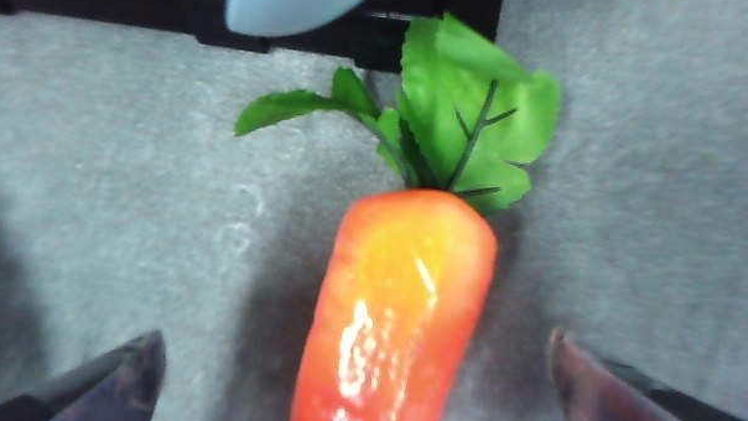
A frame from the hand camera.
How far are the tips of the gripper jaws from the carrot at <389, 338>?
1.4cm
